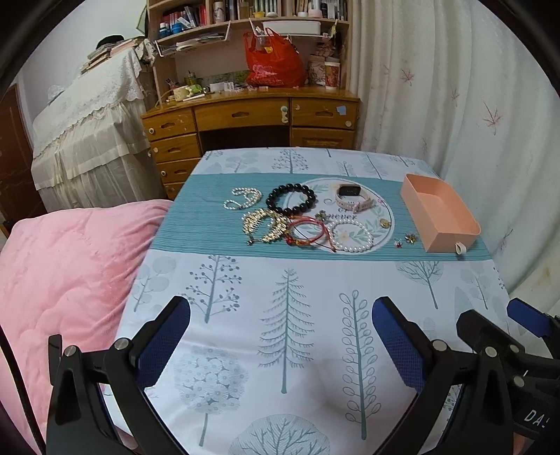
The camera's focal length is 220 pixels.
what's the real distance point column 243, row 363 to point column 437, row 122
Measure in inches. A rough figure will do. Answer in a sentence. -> The actual distance between point column 243, row 363 and point column 437, row 122 is close to 29 inches.
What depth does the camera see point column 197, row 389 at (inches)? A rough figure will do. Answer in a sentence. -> The z-distance from the camera to point column 197, row 389 is 7 inches.
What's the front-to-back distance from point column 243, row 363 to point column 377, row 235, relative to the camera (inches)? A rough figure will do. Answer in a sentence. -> From the viewpoint, point column 377, row 235 is farther than point column 243, row 363 by approximately 5 inches.
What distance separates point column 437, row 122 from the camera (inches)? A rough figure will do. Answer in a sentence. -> The range from the camera to point column 437, row 122 is 17 inches.
